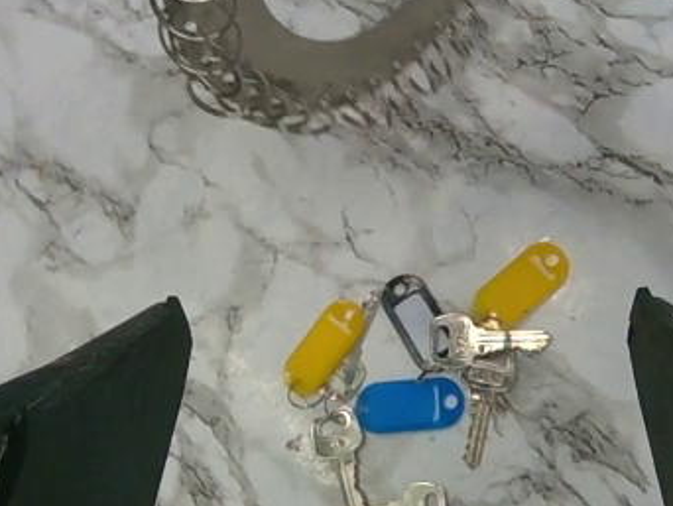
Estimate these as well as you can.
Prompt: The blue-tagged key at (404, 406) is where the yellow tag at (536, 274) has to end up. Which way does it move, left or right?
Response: left

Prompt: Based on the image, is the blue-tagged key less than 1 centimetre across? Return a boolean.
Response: false

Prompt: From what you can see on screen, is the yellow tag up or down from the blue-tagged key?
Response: up

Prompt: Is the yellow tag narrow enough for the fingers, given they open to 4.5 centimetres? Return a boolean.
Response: true

